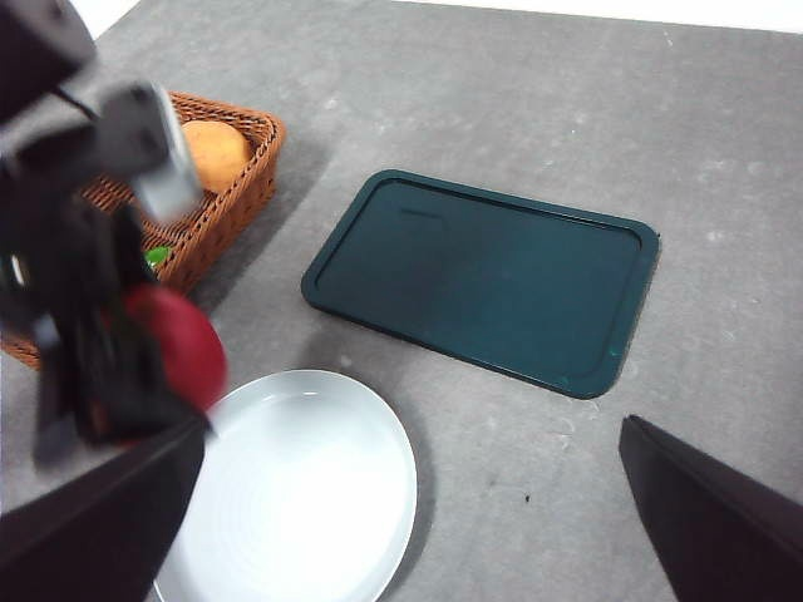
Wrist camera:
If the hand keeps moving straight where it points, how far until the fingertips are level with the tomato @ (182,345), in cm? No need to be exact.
14 cm.
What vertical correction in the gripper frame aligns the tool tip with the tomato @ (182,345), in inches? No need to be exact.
Go 2 in down.
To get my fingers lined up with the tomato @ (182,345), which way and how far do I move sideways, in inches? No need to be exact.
Probably 4 in to the left.
